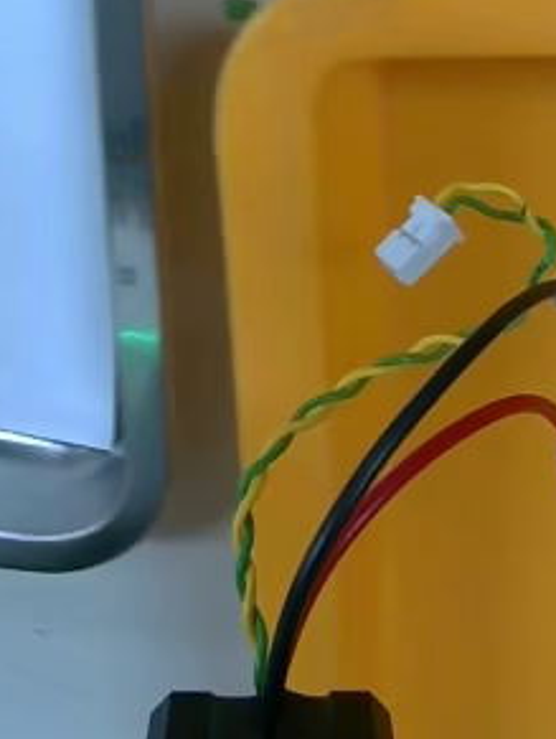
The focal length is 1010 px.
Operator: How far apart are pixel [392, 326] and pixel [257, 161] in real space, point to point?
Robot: 0.086 m
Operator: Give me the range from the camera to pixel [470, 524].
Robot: 0.259 m
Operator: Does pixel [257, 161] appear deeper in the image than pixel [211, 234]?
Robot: No
